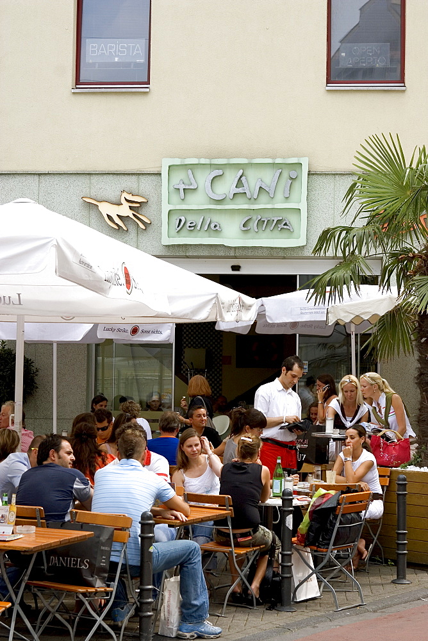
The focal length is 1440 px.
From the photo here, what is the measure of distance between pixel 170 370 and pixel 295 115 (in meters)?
4.95

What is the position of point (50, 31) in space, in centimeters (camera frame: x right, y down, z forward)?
(-280, -497, 2479)

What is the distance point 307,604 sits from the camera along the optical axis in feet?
39.2

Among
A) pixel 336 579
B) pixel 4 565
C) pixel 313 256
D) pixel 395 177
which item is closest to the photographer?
pixel 4 565

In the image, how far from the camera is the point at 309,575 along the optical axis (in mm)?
11768

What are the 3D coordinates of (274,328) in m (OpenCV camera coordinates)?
(0.98, 0.13, 23.30)

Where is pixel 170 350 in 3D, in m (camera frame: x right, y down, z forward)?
(-0.76, 0.53, 25.19)

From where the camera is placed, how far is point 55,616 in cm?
1072

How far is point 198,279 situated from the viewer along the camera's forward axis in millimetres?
14467

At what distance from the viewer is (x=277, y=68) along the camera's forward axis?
949 inches

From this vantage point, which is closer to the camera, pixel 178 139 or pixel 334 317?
pixel 334 317

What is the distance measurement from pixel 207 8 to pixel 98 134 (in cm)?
281

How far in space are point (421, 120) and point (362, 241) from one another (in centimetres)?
900

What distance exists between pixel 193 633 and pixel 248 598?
159cm

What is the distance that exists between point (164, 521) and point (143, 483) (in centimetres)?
45

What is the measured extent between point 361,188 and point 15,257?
703 cm

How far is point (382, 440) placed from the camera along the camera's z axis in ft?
51.0

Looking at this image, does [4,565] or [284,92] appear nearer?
[4,565]

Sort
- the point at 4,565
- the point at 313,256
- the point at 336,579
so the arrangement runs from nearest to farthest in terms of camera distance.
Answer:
the point at 4,565 → the point at 336,579 → the point at 313,256

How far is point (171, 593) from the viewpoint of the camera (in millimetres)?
10129

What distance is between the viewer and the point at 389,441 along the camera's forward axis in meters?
15.6

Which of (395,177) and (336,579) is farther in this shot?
(395,177)

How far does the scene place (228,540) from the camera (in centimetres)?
1162
